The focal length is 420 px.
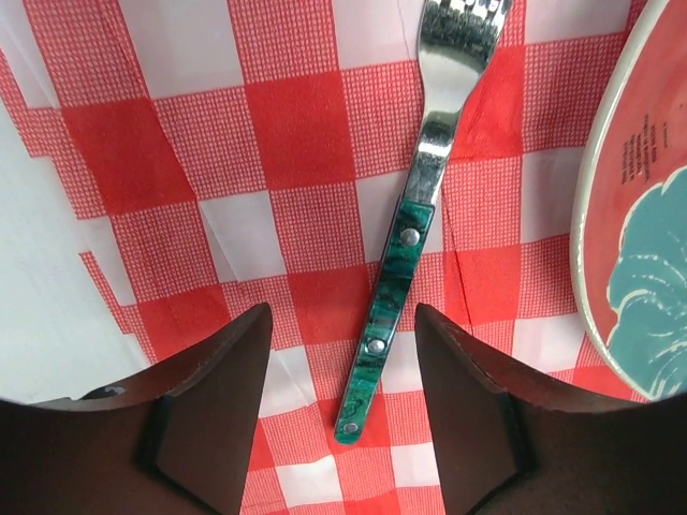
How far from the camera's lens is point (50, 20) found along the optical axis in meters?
0.113

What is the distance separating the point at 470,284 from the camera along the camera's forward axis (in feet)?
0.512

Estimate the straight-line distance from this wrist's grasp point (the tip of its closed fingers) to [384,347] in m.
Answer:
0.024

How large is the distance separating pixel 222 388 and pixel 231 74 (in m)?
0.088

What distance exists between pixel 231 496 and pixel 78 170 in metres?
0.107

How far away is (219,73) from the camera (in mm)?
122

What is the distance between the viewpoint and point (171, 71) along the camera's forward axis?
4.77 inches

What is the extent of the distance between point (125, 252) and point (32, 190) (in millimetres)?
33

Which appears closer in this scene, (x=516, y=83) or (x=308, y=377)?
(x=516, y=83)

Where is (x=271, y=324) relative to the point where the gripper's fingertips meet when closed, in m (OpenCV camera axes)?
(-0.025, 0.005, 0.004)

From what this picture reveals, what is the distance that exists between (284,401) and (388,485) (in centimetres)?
7.3

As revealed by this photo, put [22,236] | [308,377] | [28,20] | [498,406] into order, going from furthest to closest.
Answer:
[308,377] > [22,236] > [28,20] > [498,406]

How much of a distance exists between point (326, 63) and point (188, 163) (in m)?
0.053

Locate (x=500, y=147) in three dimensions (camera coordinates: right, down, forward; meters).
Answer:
(0.050, -0.038, 0.135)

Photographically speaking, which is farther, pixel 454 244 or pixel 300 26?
pixel 454 244

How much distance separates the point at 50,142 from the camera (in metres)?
0.127

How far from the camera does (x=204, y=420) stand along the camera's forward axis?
8.2cm

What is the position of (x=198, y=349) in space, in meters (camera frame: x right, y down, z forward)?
(-0.035, 0.020, 0.100)

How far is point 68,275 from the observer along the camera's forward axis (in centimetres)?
14.7

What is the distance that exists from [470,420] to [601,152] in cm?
8.5

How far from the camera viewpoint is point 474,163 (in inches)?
5.39

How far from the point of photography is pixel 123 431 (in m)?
0.053

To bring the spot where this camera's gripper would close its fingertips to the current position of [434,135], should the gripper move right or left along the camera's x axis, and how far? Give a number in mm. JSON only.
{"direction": "right", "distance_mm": 29}

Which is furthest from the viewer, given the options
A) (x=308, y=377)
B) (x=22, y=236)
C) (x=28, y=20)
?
(x=308, y=377)

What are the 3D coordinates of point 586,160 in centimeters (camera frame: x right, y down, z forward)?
(6.8, -2.9, 11.8)

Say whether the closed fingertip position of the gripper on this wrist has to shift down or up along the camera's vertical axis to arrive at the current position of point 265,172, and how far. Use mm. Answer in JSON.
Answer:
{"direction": "up", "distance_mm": 47}
